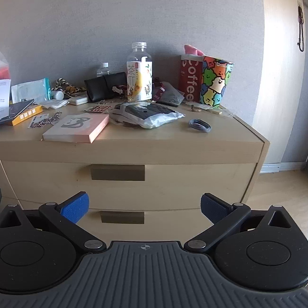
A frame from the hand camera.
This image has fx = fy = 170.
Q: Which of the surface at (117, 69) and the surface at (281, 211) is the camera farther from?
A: surface at (117, 69)
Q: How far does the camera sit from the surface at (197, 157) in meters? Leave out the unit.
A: 0.305
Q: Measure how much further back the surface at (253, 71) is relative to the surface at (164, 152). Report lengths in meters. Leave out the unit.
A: 0.290
